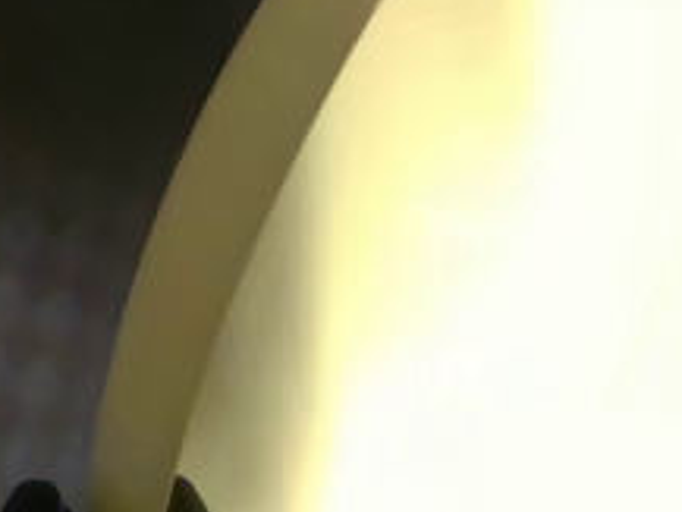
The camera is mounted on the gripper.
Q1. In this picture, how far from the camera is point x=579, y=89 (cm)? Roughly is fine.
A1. From the viewpoint of this photo, point x=579, y=89 is 13cm away.

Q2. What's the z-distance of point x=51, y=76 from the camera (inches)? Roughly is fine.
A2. Measured from the camera, point x=51, y=76 is 10in away.

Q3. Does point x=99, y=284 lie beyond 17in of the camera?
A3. no

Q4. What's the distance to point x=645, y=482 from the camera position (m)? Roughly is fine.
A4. The depth of point x=645, y=482 is 0.17m.

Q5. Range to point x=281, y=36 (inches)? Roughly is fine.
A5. Point x=281, y=36 sits 3in from the camera.

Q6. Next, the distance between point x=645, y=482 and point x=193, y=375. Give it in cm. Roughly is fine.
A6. Going straight from point x=645, y=482 to point x=193, y=375 covers 11cm.

